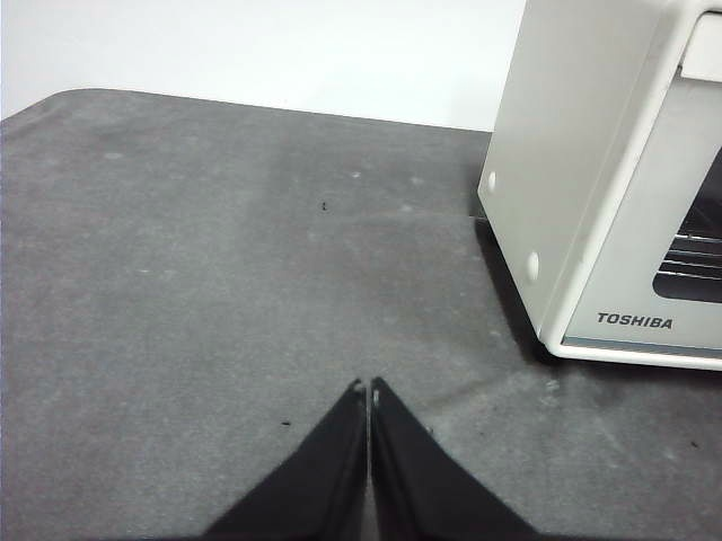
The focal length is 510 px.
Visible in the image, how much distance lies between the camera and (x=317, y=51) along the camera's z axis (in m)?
0.643

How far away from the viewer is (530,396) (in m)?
0.291

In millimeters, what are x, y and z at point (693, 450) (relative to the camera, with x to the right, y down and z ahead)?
(171, 95, 272)

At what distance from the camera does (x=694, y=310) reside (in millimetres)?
269

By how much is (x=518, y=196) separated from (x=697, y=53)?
0.154m

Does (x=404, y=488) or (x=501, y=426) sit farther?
(x=501, y=426)

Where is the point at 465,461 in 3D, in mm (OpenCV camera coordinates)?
(47, 93, 250)

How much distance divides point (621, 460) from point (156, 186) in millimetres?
409

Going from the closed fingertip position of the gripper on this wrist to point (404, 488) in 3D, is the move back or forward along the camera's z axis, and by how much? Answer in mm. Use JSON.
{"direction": "back", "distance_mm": 48}

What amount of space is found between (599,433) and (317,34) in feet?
1.813

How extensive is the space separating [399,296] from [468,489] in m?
0.284

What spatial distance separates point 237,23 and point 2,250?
1.331 ft

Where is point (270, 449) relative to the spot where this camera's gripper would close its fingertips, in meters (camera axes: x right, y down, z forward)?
(-0.048, 0.055, 0.121)

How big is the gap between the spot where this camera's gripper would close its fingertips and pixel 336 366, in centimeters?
17.4

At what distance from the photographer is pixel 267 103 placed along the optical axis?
68.0 cm

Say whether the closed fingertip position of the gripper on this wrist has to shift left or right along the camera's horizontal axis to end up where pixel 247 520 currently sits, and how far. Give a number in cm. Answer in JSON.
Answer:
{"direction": "left", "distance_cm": 1.7}

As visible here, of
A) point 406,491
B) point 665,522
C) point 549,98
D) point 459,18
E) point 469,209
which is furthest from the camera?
point 459,18

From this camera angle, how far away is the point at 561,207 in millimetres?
274

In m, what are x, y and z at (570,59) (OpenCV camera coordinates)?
(0.109, -0.115, 0.280)

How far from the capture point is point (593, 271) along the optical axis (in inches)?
9.97

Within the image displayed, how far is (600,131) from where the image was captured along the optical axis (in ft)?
0.781

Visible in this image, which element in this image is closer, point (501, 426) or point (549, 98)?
point (501, 426)

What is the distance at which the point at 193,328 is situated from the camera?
308 millimetres

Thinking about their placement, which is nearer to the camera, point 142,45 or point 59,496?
point 59,496

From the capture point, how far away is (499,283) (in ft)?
1.266

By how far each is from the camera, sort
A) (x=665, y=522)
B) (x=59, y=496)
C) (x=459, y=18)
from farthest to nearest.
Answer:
(x=459, y=18), (x=665, y=522), (x=59, y=496)

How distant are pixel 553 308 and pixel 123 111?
0.550 meters
